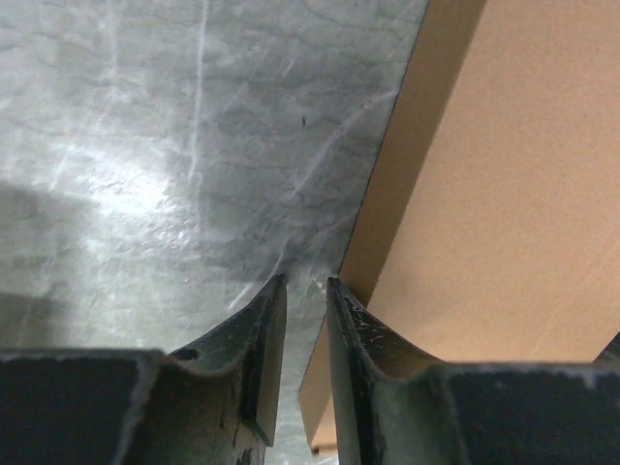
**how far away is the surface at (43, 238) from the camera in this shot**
around 125 millimeters

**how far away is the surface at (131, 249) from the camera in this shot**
around 135 millimeters

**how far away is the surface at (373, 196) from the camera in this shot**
around 135 millimeters

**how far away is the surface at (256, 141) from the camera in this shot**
around 124 millimeters

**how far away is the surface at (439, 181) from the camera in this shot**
around 110 millimeters

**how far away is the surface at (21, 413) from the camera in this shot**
around 33 millimeters

